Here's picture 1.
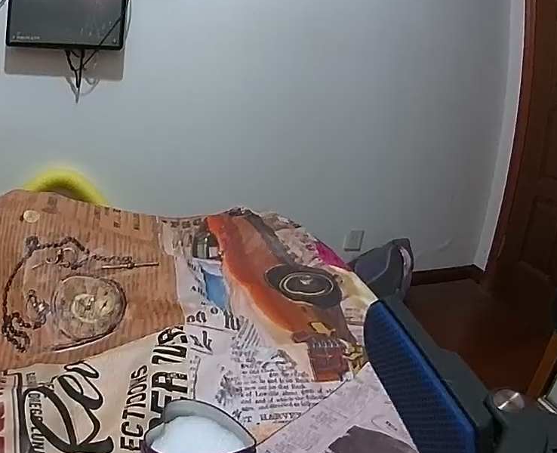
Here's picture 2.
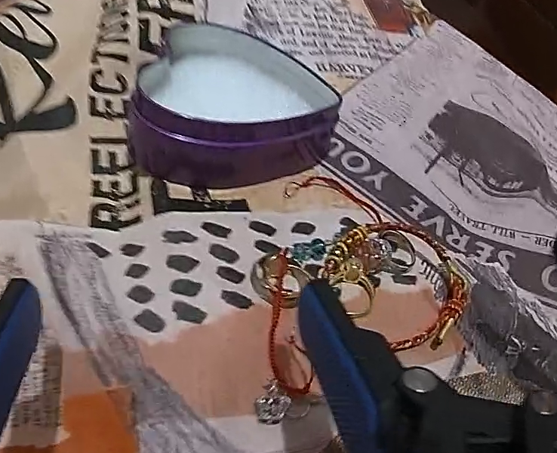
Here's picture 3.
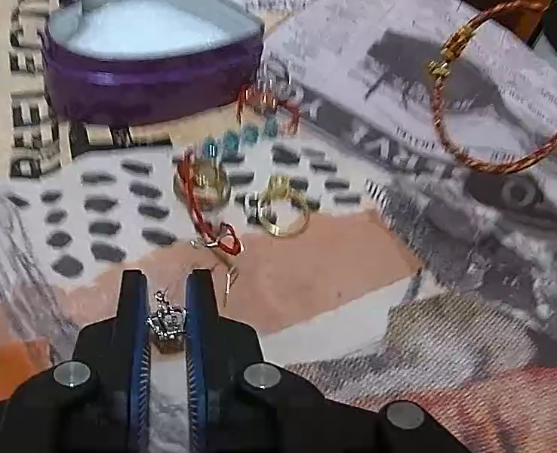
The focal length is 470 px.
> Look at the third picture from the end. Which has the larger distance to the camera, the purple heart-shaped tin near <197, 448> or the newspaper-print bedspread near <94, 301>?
the newspaper-print bedspread
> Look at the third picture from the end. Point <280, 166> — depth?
180cm
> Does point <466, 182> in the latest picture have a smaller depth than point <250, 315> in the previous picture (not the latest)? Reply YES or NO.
NO
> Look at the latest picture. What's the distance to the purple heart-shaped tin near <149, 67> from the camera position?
17cm
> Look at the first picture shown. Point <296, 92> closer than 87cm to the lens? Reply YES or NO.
NO
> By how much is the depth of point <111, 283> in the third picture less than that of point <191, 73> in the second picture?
9cm
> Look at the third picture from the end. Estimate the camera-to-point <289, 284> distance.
94cm
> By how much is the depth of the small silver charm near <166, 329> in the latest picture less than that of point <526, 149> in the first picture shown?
193cm
